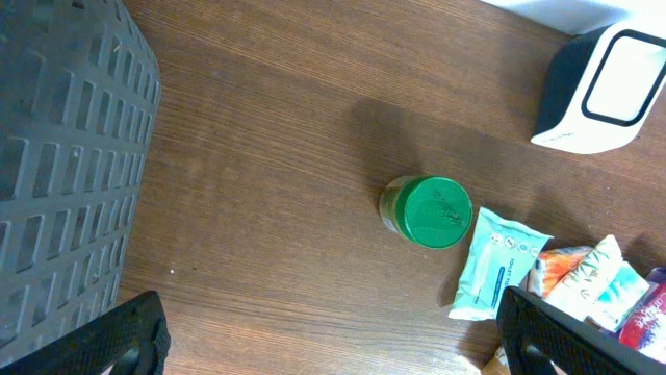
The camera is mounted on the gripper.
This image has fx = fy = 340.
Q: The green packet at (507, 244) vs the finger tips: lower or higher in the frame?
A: Higher.
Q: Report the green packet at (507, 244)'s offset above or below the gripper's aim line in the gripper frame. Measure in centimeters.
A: 14.9 centimeters down.
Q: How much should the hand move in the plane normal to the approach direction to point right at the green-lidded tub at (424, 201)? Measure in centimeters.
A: 7.9 centimeters to the right, then 6.9 centimeters down.
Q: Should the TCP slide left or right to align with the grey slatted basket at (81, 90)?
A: Left.
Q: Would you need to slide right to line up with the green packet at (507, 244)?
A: Yes.
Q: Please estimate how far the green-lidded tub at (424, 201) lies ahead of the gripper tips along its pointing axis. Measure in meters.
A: 0.191 meters.
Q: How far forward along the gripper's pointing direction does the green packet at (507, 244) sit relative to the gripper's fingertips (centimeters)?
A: 23.9 centimeters.
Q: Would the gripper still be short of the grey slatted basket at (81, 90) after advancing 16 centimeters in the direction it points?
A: No.
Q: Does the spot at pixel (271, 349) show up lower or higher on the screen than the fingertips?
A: Lower.
